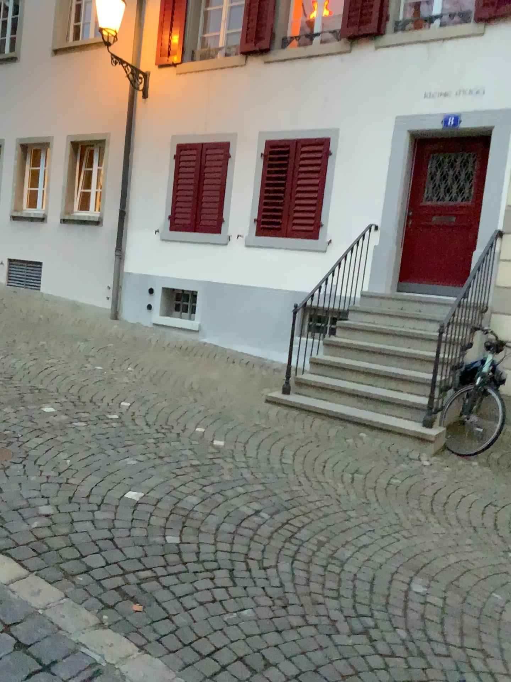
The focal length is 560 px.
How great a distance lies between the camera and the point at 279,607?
2420 millimetres

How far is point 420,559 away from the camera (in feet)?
9.98

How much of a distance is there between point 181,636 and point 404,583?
3.95 ft

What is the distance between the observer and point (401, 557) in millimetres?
3039

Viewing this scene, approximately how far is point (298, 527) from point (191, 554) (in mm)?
711

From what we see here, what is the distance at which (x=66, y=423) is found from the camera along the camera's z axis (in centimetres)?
420

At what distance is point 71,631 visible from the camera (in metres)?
2.04

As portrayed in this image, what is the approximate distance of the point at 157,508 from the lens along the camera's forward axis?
3.11 metres

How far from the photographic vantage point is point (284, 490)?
3.66m

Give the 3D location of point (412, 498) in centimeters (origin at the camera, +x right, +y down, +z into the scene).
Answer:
(109, 113, 389)

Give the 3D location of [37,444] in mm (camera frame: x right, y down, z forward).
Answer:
(-1428, 731, 3711)

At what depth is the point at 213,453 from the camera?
163 inches

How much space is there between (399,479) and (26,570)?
2759mm

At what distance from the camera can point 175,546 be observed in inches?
109

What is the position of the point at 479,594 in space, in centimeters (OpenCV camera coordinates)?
(111, 129, 280)
